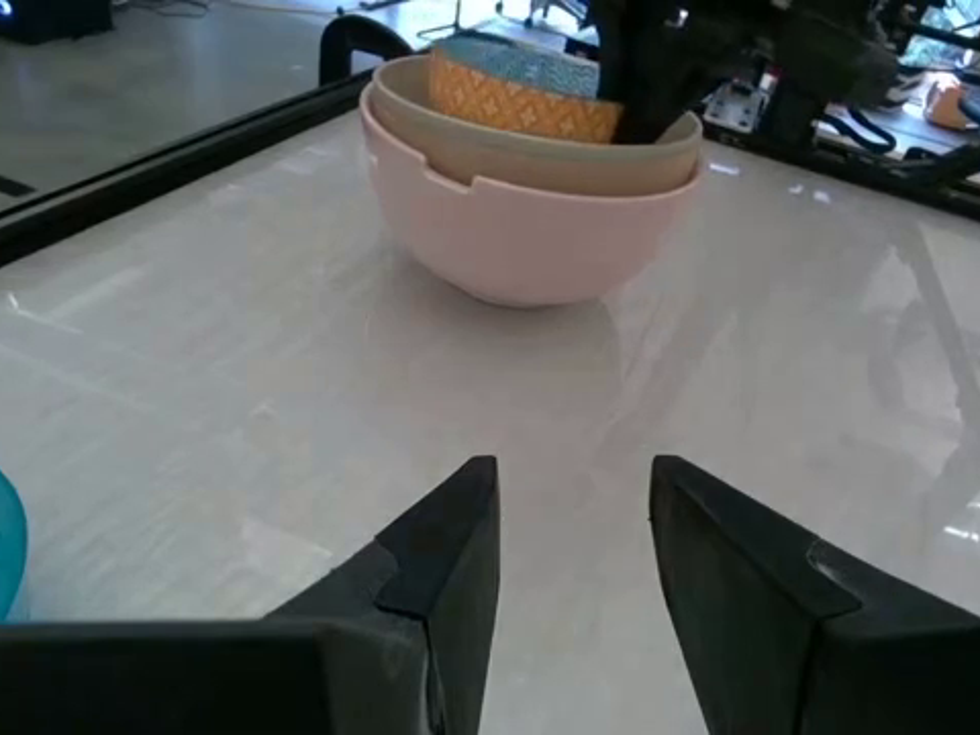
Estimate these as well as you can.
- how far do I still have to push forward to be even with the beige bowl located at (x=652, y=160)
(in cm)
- Still 20.9 cm.
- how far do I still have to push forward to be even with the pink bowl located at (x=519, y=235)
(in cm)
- Still 20.0 cm.
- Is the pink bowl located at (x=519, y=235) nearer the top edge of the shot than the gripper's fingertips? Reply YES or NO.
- YES.
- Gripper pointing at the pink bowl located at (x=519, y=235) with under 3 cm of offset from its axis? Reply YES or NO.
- YES
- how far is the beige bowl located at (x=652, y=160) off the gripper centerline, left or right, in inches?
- Roughly 2.0 in to the right for the beige bowl located at (x=652, y=160).
